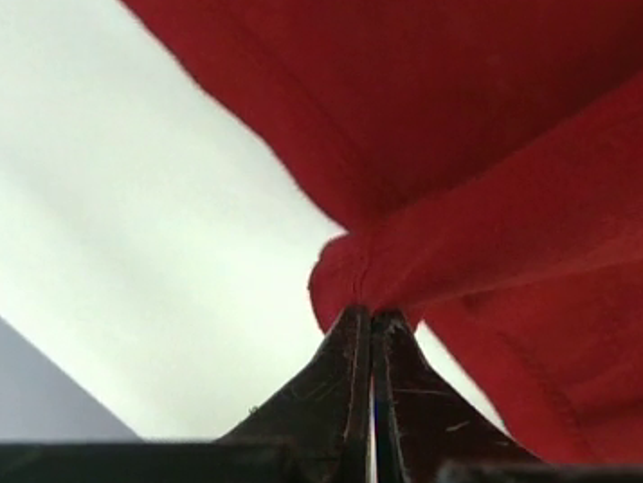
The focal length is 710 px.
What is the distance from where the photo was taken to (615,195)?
12.0 centimetres

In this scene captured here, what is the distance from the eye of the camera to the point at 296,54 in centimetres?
14.8

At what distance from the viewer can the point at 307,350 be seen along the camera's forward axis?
22.6 centimetres

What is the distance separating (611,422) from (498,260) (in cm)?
7.2

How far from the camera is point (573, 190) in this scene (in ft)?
0.41

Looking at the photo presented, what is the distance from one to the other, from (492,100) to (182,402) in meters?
0.19

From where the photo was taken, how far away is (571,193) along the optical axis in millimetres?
125

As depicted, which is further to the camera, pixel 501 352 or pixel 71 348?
pixel 71 348

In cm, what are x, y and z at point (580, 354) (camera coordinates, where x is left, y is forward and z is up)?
(-6.4, 16.9, -2.8)

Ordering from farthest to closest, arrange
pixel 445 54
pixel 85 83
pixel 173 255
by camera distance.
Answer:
pixel 173 255 > pixel 85 83 > pixel 445 54

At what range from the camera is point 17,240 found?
0.26 m

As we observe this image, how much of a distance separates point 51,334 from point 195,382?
0.07 m

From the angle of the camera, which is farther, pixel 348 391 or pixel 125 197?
pixel 125 197

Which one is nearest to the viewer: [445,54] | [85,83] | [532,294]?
[445,54]

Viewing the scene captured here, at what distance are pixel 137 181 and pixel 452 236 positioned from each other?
4.26 inches

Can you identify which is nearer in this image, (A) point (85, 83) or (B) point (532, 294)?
(B) point (532, 294)

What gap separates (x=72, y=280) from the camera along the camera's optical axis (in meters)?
0.26

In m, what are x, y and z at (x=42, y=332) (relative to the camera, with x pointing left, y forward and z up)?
(0.114, 0.295, -0.037)

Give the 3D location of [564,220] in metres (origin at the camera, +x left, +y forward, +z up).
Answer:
(-0.044, 0.125, 0.004)

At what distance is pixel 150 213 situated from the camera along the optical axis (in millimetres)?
216

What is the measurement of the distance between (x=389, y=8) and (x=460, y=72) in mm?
19

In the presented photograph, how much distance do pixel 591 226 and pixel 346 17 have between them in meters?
0.06

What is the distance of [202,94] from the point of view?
0.18 meters
